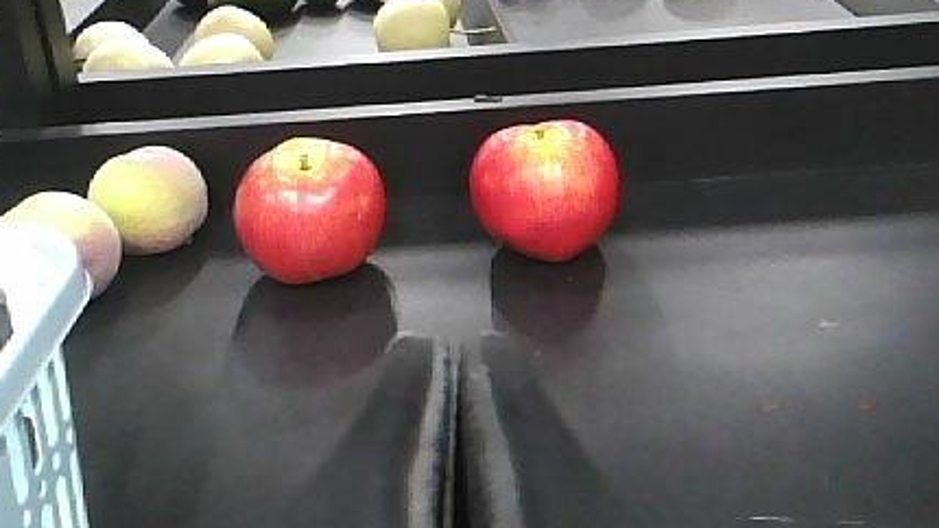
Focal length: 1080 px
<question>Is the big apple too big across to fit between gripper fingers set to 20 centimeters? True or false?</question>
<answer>false</answer>
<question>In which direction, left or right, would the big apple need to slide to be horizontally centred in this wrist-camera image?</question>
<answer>right</answer>
